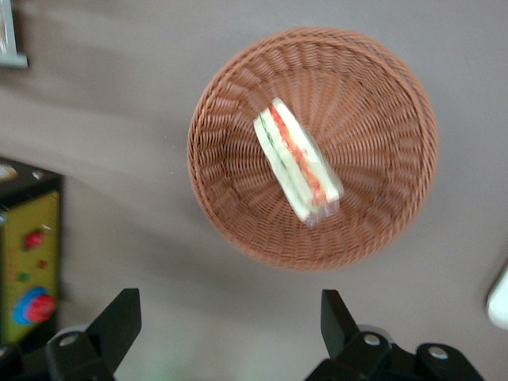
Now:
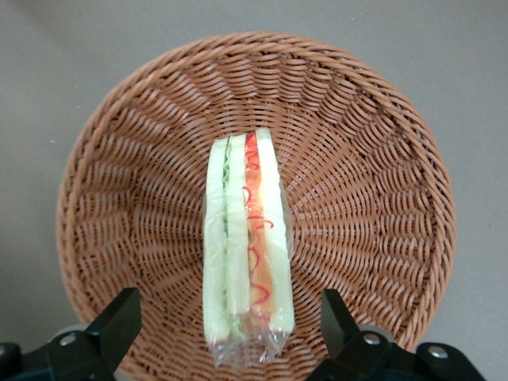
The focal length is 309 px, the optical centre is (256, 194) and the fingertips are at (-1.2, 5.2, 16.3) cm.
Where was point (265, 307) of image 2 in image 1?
[320, 192]
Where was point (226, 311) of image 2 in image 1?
[303, 203]
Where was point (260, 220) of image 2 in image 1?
[299, 153]
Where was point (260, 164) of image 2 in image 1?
[285, 123]
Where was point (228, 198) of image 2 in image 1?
[277, 150]
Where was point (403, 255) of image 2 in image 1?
[407, 153]
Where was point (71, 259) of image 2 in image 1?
[209, 209]
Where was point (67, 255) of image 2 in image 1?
[207, 208]
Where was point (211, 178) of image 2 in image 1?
[263, 143]
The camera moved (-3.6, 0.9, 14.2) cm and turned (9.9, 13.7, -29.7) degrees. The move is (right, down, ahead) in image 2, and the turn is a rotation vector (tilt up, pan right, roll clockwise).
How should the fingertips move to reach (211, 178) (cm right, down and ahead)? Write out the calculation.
Same point in image 1: (263, 143)
Lens distortion: small
Corrected for the turn = (263, 143) rotated by (-9.9, -13.7, 29.7) degrees = (203, 186)
Disparity in x = 203 - 211 = -8 px, too small to triangulate
Depth by eye ≈ 20.5 cm
Right of the camera = (x - centre x) · depth / focal length = (211 - 256) · 20.5 / 309 = -3.0 cm
Down from the camera = (y - centre y) · depth / focal length = (178 - 194) · 20.5 / 309 = -1.1 cm
Offset = (right, down, depth) - fingertips = (-3.0, -1.1, 20.5) - (-1.2, 5.2, 16.3) = (-1.8, -6.3, 4.2) cm
Between the fingers? no
